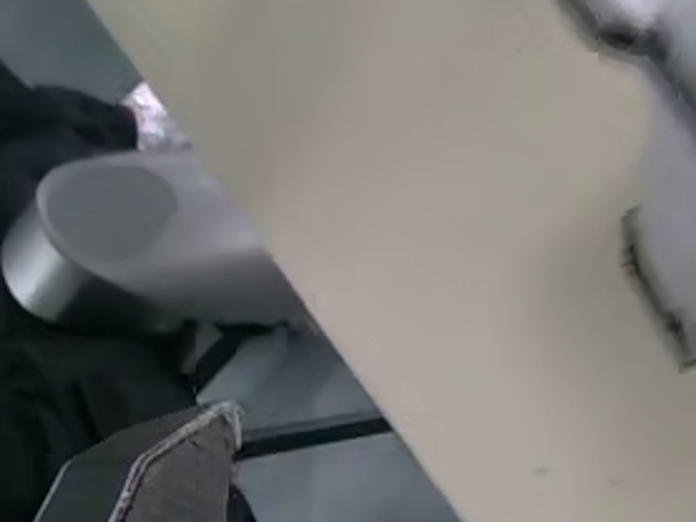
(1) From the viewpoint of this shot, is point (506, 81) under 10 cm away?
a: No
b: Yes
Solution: a
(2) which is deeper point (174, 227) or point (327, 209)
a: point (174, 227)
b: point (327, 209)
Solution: a
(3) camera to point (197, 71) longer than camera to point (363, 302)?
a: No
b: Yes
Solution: b
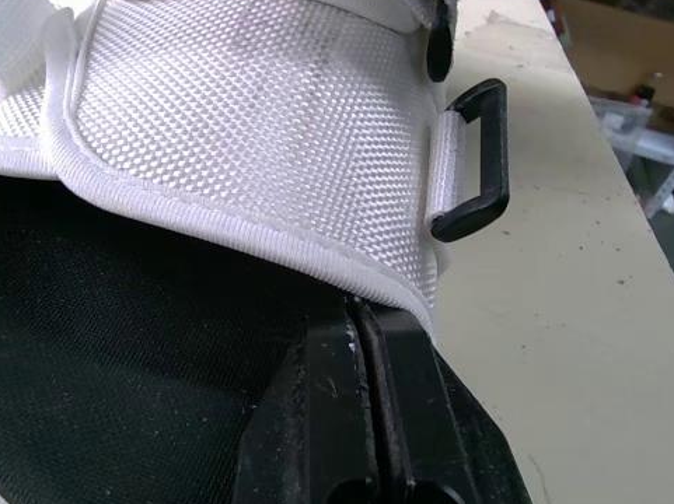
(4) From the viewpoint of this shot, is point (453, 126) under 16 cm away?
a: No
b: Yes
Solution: b
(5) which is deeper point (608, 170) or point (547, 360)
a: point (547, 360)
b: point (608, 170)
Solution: b
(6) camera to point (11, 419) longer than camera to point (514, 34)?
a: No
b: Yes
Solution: a
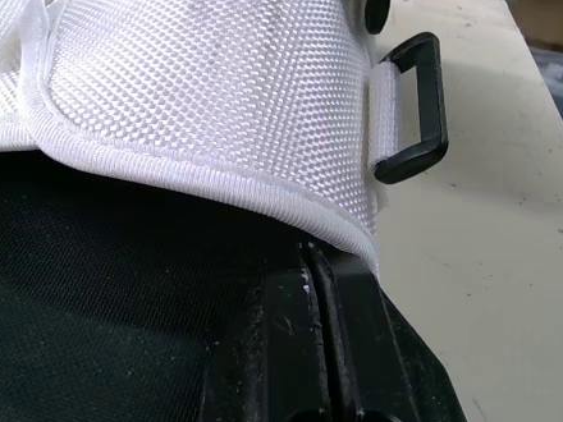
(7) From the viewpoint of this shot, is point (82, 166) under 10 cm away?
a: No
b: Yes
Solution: b
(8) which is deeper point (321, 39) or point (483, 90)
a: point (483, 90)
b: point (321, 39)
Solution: a
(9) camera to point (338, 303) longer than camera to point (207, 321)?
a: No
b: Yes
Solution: a
